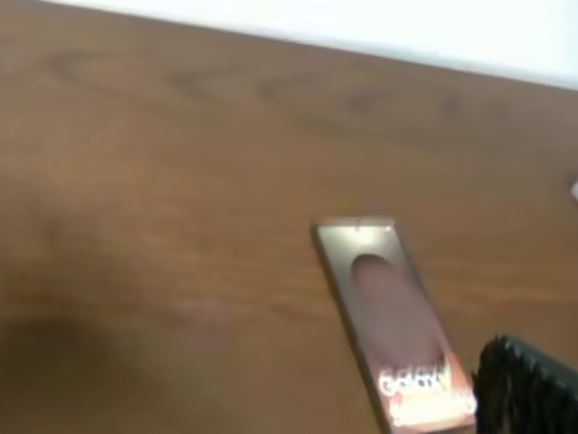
Query: If the robot shifts sideways to the camera's left, does it go toward or away from the phone?
(A) away from (B) toward
Result: (A)
Query: Seen through the front of a slide of this image, which side holds the phone, left or right?
(A) left (B) right
Result: (B)
